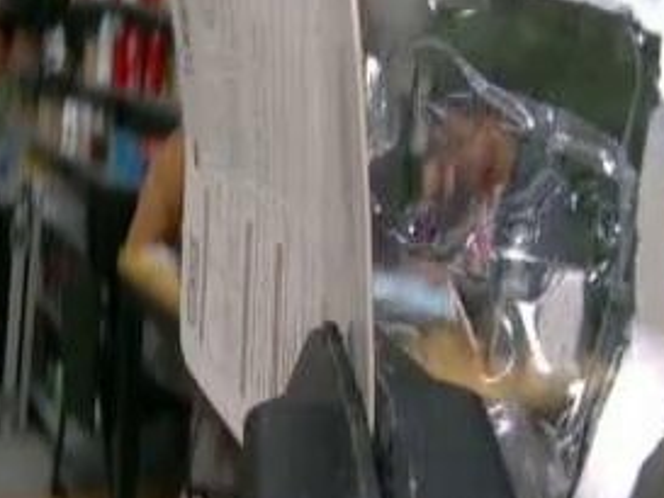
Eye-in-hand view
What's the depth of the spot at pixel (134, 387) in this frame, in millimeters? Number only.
1967
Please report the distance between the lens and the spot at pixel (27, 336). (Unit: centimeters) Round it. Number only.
280
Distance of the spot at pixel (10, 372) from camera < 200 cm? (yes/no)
No.
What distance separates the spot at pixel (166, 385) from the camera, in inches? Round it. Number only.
86
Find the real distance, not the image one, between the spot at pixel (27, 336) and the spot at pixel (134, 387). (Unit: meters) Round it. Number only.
1.03
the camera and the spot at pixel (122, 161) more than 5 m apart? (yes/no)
No.
